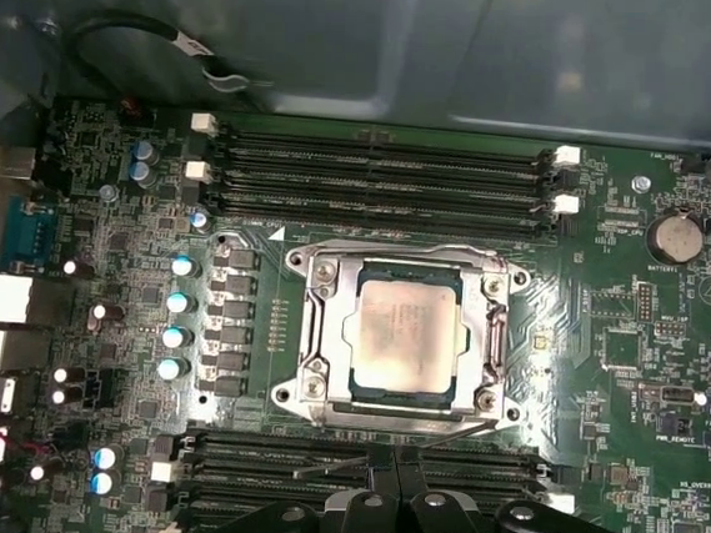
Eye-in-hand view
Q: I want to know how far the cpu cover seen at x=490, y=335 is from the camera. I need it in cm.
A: 19.9 cm.
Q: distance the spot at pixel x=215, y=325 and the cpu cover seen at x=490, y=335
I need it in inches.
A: 4.4 in.
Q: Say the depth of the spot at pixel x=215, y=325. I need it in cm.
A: 20.3 cm.
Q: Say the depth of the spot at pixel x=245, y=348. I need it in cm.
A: 20.1 cm.
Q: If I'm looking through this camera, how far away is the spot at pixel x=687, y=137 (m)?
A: 0.208 m.
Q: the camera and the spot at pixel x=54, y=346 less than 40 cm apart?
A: Yes.
